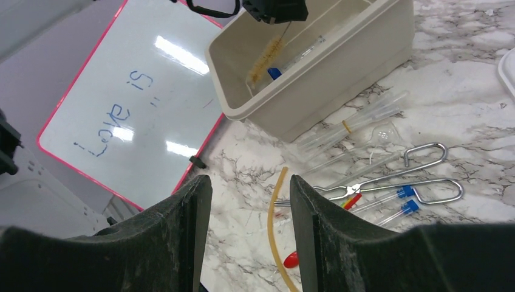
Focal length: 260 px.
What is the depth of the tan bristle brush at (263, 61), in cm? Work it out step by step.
Physical size ≈ 12.1 cm
Edge pixels: (249, 83), (286, 31)
Size in pixels = sqrt((286 - 249)^2 + (83 - 31)^2) = 64 px
Depth = focal length * physical size / size in pixels = 260 * 12.1 / 64 = 49.2 cm
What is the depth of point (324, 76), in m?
0.348
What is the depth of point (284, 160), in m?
0.454
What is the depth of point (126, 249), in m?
0.055
